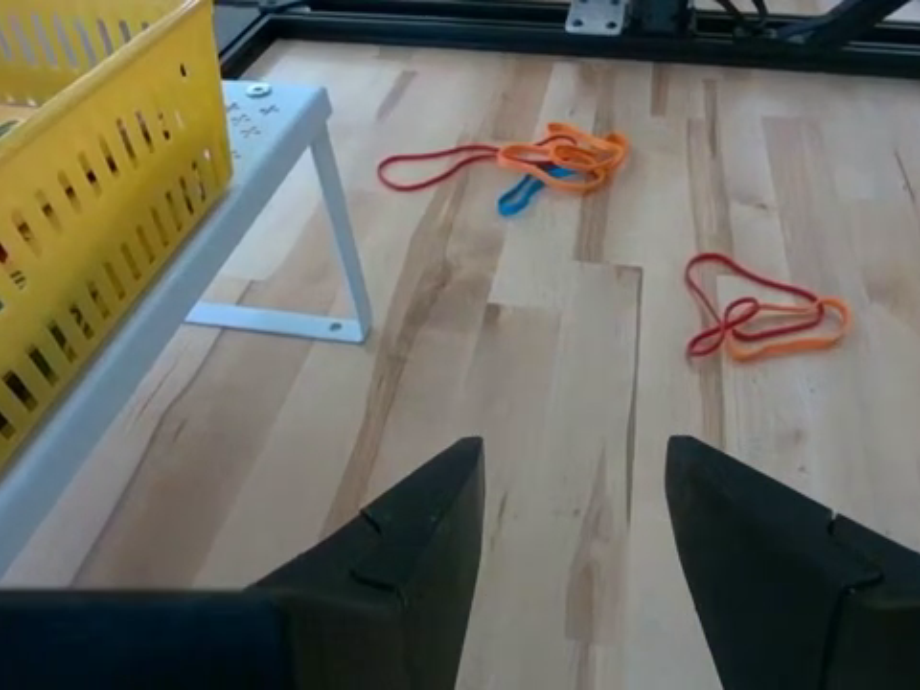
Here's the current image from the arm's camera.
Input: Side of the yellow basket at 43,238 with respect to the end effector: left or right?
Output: left
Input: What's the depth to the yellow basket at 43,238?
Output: 12.7 centimetres
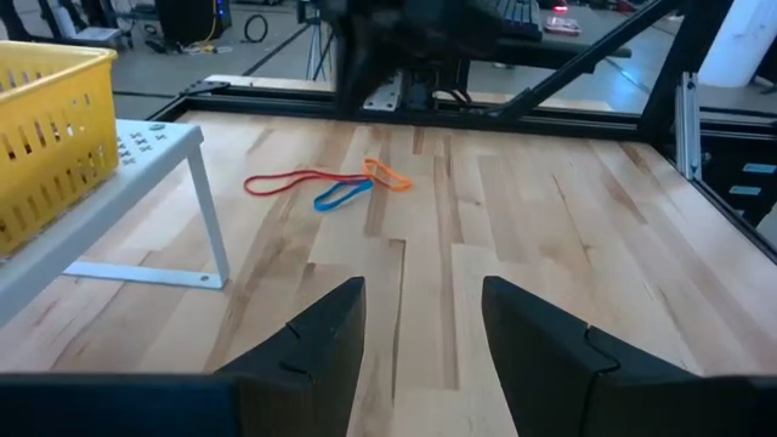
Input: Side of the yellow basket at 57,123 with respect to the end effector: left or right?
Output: left
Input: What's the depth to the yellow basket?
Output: 16.0 centimetres
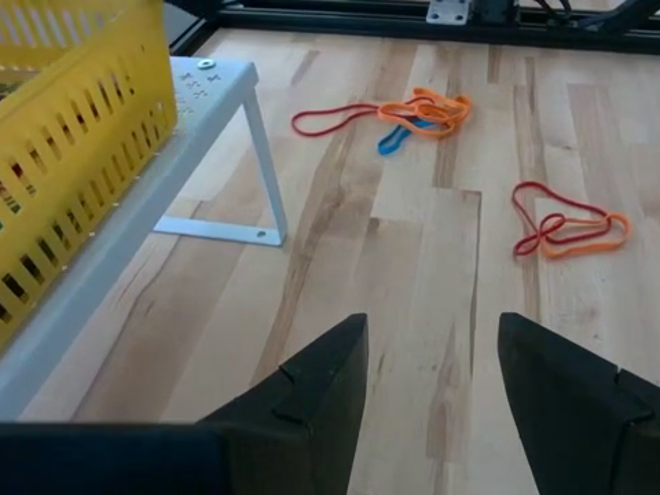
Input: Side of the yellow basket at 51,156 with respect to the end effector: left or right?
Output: left
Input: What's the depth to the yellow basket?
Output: 13.0 centimetres
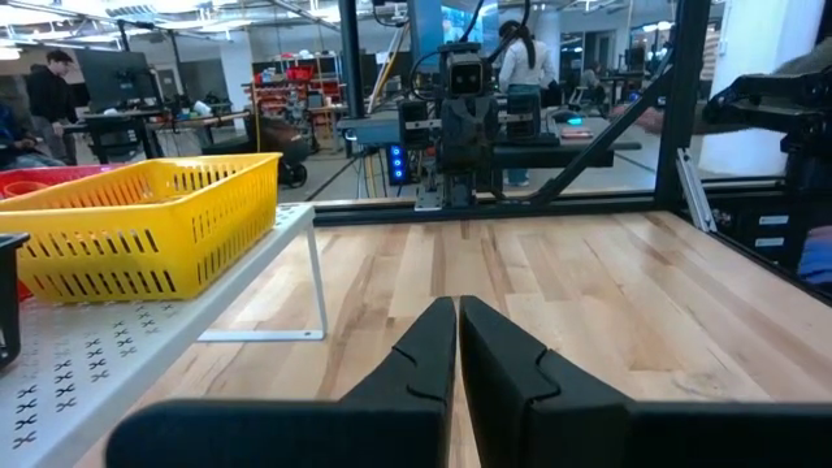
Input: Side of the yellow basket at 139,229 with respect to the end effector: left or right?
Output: left
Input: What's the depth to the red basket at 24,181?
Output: 33.3 centimetres
